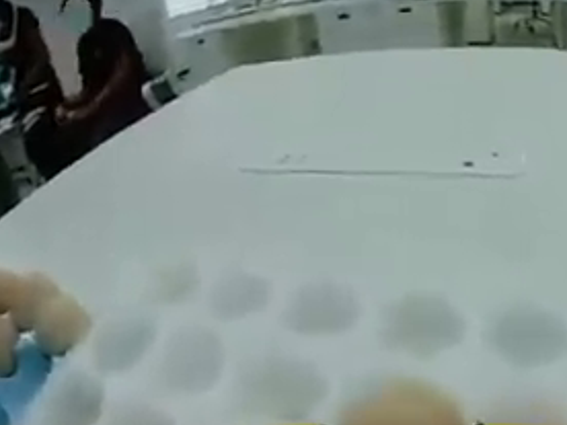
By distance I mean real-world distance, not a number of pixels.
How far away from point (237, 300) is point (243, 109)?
53.2 cm

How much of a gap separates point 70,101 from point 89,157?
1440 millimetres

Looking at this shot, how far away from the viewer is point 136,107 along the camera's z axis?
194.0 centimetres

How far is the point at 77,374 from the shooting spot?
22.6cm

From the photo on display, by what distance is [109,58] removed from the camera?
75.79 inches

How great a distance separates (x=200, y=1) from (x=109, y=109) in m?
4.61

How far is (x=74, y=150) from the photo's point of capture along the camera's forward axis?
1.94 m

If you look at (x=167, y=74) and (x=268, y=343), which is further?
(x=167, y=74)

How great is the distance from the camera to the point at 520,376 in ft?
0.58

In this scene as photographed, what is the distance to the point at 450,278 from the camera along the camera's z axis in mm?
256

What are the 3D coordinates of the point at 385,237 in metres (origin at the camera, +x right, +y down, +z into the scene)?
(0.075, 0.018, 0.314)

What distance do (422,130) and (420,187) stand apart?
140 mm

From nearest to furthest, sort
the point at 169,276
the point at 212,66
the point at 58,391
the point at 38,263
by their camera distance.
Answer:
the point at 58,391, the point at 169,276, the point at 38,263, the point at 212,66

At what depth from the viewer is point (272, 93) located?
0.79m

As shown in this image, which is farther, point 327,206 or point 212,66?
point 212,66

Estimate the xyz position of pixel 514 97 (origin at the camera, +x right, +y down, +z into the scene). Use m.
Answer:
(0.308, -0.163, 0.518)

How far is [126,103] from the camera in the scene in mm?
1919

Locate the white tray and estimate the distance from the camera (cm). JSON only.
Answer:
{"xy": [354, 333], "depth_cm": 21.4}
